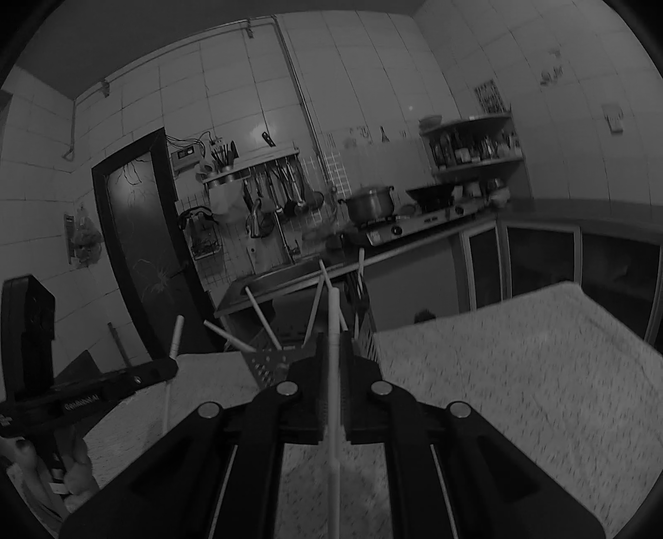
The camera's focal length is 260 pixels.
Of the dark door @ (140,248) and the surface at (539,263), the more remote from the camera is the dark door @ (140,248).
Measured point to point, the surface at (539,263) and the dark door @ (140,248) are 7.8 ft apart.
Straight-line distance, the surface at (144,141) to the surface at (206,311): 4.0 ft.
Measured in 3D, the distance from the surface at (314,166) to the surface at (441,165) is 3.1 ft.
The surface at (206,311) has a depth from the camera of 4.8 ft.
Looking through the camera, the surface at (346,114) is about 4.9 ft away.
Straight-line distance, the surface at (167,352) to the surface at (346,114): 6.7 ft.
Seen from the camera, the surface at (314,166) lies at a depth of 4.9 ft.
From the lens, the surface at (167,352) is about 4.8 ft away.
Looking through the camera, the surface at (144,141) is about 3.8 ft away.
